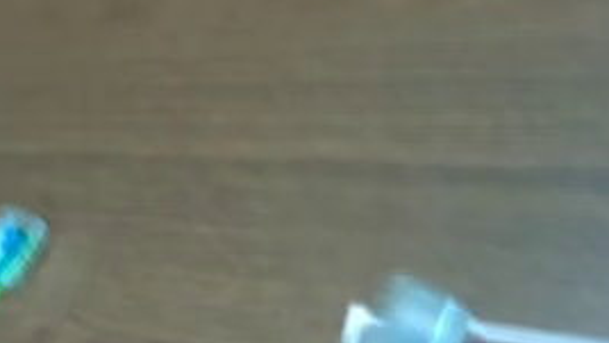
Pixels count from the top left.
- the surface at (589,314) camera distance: 0.27 meters
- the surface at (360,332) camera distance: 0.19 meters
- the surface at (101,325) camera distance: 0.33 meters
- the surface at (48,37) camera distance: 0.43 meters
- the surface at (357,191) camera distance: 0.32 meters
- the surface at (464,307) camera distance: 0.28 meters
